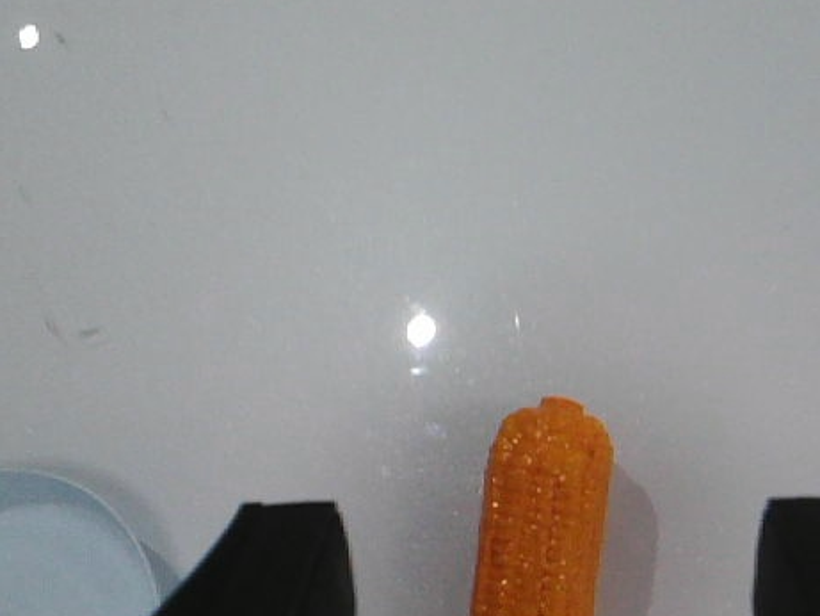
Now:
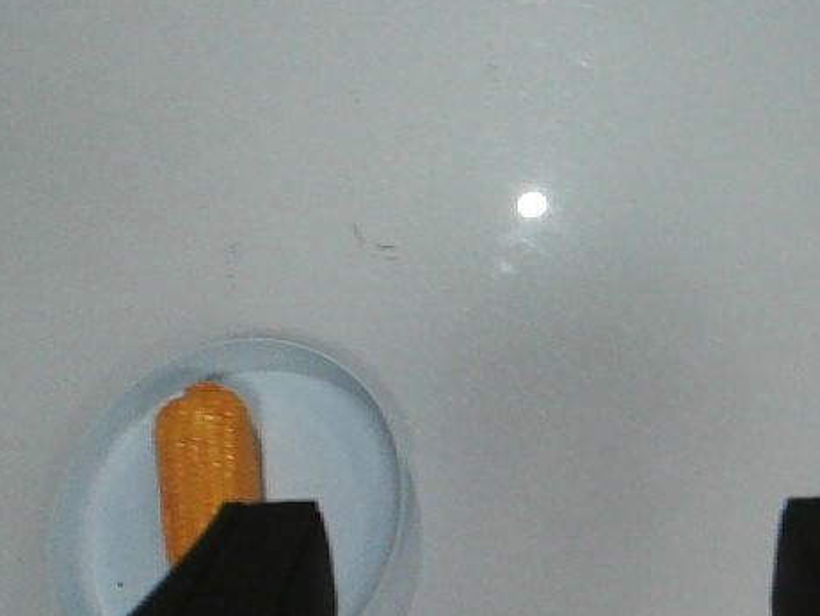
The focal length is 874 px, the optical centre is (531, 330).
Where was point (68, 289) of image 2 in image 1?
out of view
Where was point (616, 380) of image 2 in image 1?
[394, 379]
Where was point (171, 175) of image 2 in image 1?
out of view
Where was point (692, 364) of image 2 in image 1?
[474, 331]
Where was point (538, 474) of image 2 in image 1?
hidden
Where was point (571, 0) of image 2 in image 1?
[250, 26]
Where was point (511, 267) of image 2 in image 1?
[247, 303]
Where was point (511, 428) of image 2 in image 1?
[286, 476]
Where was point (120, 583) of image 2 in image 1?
out of view
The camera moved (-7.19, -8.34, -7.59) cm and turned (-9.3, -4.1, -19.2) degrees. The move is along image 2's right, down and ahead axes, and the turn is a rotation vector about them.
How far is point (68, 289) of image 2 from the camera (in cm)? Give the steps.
Same point in image 1: out of view, so can't triangulate
Depth ≈ 51.6 cm
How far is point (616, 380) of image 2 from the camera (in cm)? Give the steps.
Same point in image 1: (394, 379)
Lens distortion: small
With the camera's turn undone = (394, 379) rotated by (9.3, 4.1, 19.2) degrees = (471, 202)
Parallax in y = 202 - 380 = -178 px
Pixels from centre = 202 - 330 = -128 px
Depth = (focal length · move down - pixels from centre · move ahead) / parallax = (874 · (-8.34) - (-128) · (-7.59)) / (-178) = (-7289.16 - 971.52) / (-178) = -8260.68 / (-178) = 46.4 cm
